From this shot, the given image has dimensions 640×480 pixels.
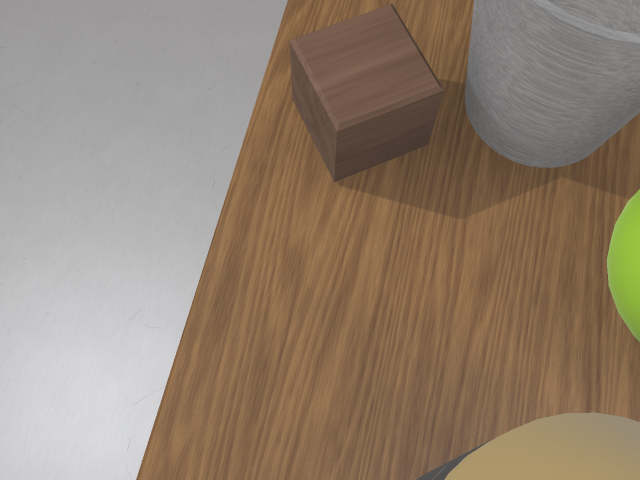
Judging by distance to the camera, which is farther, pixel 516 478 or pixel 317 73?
pixel 317 73

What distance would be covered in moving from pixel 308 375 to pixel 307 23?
0.147 meters

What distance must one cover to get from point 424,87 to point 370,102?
0.019m

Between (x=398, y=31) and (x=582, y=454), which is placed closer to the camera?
(x=582, y=454)

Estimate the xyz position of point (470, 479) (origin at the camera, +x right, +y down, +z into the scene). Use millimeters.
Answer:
(24, 38, 113)

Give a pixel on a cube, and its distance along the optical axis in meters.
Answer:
(364, 91), 0.238 meters

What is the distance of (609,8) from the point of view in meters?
0.265

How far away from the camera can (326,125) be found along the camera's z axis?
0.245 meters

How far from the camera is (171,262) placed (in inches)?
40.46

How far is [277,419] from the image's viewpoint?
0.237 m

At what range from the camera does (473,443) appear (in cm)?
23.4

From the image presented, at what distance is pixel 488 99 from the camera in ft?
0.820

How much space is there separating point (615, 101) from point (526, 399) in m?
0.100

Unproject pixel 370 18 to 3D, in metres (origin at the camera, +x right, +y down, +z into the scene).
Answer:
(0.018, -0.077, 0.250)

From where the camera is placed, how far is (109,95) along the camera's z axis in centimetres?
113.3

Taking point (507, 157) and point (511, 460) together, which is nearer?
point (511, 460)

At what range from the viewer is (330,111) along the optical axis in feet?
0.774

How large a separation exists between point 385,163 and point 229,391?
0.338ft
